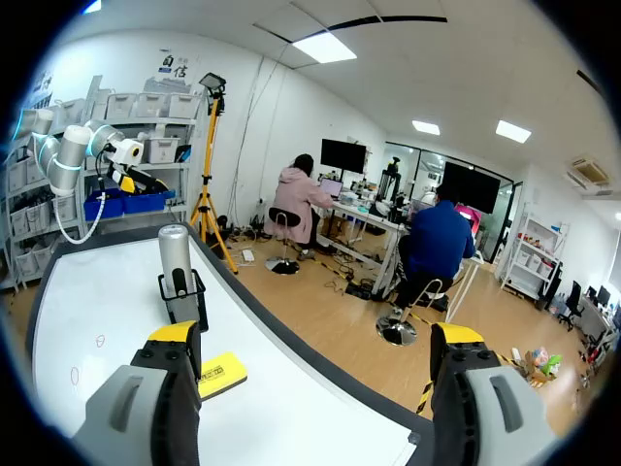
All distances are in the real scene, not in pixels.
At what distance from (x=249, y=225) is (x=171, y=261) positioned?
2839 mm

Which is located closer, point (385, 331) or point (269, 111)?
point (385, 331)

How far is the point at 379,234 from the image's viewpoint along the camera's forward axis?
4.18m

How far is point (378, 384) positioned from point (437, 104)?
3.87 m

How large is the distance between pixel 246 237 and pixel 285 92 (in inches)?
89.61

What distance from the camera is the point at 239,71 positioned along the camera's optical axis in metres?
1.88

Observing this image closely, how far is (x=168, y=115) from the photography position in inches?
48.12

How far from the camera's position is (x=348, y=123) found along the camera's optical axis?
389.1cm

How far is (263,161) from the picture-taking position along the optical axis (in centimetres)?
278.3

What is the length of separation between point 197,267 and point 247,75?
109.70 inches

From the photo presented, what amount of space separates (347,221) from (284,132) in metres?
1.86

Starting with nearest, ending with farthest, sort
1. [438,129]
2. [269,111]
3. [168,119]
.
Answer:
[168,119] < [269,111] < [438,129]

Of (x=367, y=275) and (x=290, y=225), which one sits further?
(x=367, y=275)

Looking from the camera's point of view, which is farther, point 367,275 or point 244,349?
point 367,275

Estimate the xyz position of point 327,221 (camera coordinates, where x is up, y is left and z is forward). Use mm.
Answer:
(240, -177, 3061)

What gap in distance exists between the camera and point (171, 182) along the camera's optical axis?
184.5cm

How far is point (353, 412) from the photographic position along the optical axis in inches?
8.78

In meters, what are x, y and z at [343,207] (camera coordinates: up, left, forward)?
(0.298, -0.267, 1.970)

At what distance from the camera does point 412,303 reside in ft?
4.17

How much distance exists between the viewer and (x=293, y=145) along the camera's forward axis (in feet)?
10.08

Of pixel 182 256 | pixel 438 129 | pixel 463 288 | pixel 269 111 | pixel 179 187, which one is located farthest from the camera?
pixel 438 129

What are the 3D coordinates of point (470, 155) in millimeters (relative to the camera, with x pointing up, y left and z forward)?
(2163, -4074, 3933)

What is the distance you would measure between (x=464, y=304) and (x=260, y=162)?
3402mm
